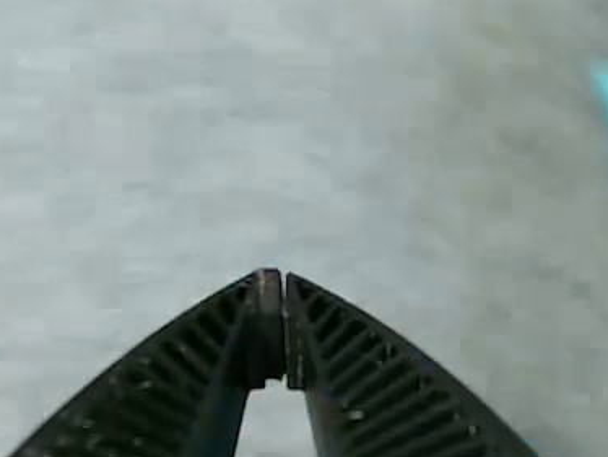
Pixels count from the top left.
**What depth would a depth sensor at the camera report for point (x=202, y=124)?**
I'd say 0.273 m.

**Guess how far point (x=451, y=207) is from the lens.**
0.268 m from the camera.

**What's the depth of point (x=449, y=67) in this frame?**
0.274 m.

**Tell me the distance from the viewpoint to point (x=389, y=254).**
0.267 m from the camera.

